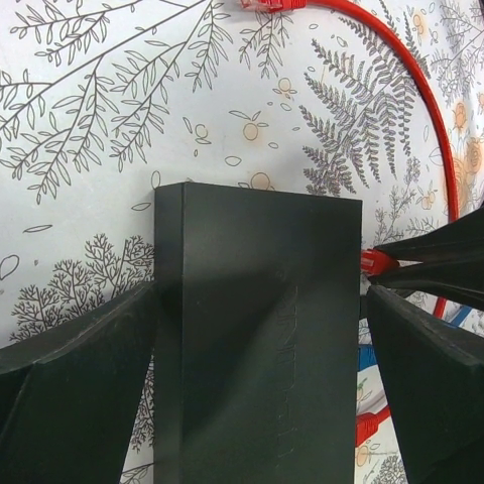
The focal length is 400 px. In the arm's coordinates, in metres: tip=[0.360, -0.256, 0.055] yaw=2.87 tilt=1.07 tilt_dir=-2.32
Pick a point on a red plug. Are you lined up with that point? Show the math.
Red plug: at (369, 420)
Where the gripper would land if lowered straight down: (249, 291)
Error right in the image ~ 0.097 m
Error up in the image ~ -0.082 m
Image right, in the arm's axes = (cos(yaw), sin(yaw)) = (cos(2.87), sin(2.87)) = (-0.963, 0.268)
Image up, in the arm's axes = (-sin(yaw), cos(yaw)) = (-0.268, -0.963)
Move = error right * image right + error up * image up = 0.097 * (-0.963, 0.268) + (-0.082) * (-0.268, -0.963) = (-0.071, 0.105) m
New position = tip + move = (0.360, -0.256) + (-0.071, 0.105) = (0.289, -0.151) m
Distance to move = sqrt((-0.071)**2 + 0.105**2) = 0.127 m
Lined up (within 0.02 m)? 0.127 >= 0.02, so no
